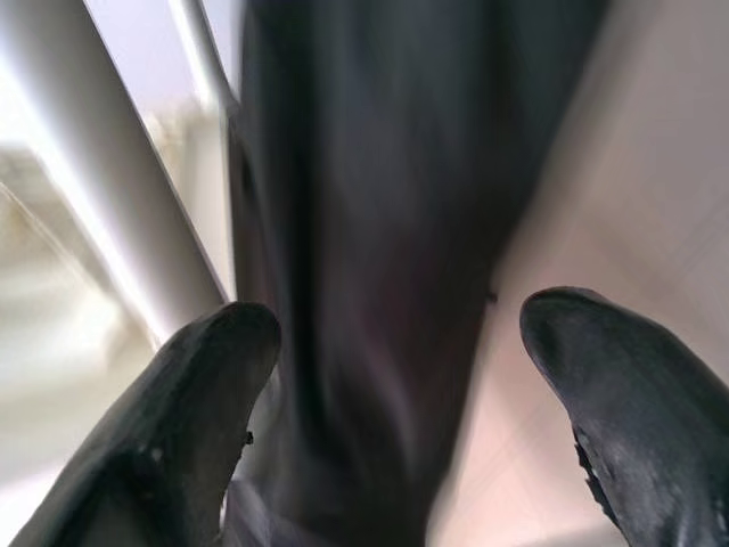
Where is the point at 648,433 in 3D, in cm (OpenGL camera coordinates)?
(3.9, -2.3, -6.4)

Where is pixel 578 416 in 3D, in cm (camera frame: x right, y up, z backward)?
(4.0, -2.7, -8.5)

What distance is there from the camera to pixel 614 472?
7.3 cm

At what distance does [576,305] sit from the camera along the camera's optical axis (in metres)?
0.086

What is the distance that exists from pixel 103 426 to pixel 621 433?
0.074m

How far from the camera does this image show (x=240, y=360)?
0.081 meters

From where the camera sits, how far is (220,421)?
72 millimetres

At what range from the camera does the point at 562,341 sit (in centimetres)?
8.6

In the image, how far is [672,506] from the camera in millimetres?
61

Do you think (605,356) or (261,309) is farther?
(261,309)

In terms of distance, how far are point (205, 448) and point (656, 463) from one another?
6.3 cm

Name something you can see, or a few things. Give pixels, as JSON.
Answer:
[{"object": "white leg", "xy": [103, 206]}]

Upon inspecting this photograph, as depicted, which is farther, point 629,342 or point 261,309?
point 261,309

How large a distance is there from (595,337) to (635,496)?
2.4 cm

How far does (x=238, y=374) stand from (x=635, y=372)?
63mm

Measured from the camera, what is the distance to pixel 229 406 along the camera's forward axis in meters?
0.076

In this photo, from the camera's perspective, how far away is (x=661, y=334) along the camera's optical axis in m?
0.074
